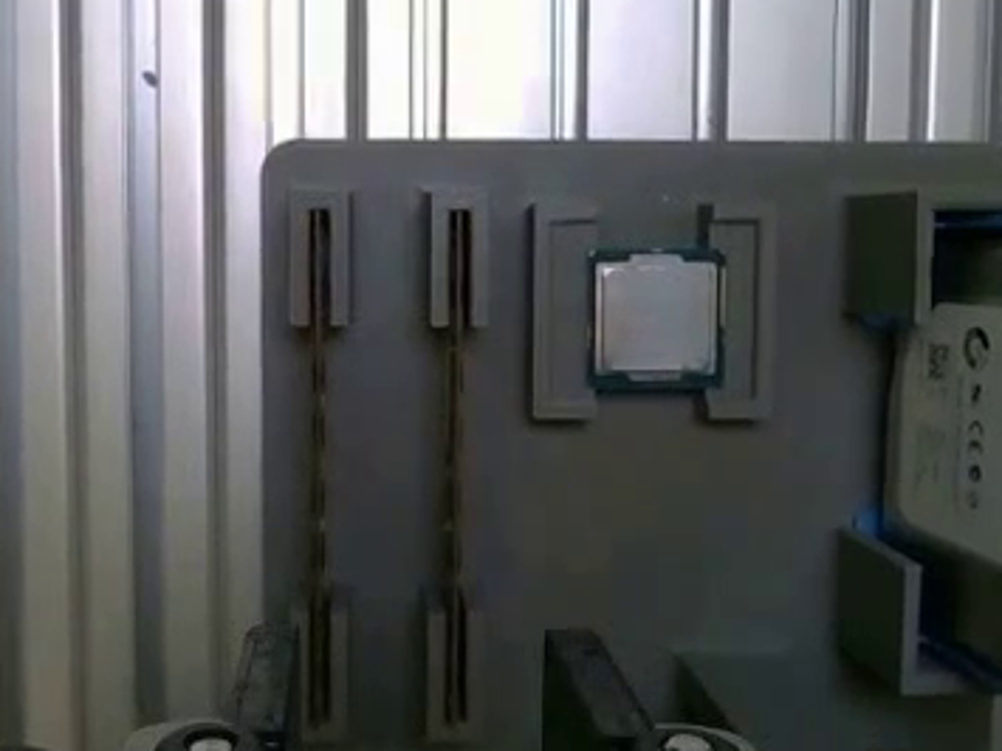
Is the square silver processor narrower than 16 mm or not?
no
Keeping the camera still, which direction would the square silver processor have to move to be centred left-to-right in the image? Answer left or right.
left
